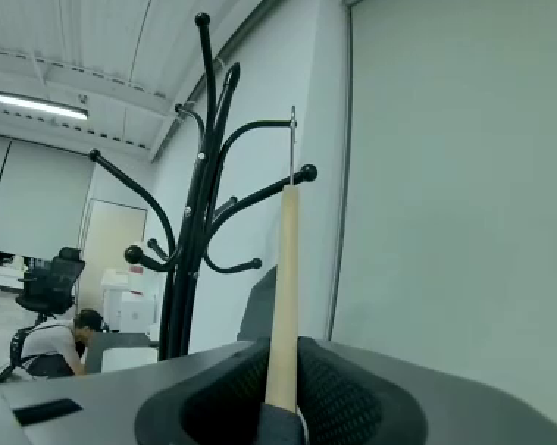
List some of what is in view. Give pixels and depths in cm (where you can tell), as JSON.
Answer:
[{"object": "hanger", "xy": [285, 292]}, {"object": "rack", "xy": [197, 237], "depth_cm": 34.6}]

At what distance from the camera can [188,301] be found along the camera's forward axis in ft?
1.109

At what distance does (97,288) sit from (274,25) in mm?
4258

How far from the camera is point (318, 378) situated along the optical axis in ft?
0.263

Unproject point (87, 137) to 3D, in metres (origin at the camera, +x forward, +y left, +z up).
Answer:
(3.283, 3.576, 1.616)

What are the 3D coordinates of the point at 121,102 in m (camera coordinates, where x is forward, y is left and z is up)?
(2.035, 1.769, 1.365)

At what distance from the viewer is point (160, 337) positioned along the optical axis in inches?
12.99

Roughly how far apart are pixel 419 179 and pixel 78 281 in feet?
14.833

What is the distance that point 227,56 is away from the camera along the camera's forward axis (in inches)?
58.26

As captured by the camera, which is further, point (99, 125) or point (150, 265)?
point (99, 125)

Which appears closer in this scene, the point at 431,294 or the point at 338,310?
the point at 431,294

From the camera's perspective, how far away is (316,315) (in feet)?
2.000

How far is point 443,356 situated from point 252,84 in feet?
4.063

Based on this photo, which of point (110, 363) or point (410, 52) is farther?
point (110, 363)

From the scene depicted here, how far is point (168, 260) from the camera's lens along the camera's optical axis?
306mm

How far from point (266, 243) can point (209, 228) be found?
30.7 centimetres

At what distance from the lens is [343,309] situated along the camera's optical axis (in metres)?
0.589

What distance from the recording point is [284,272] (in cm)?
11.9
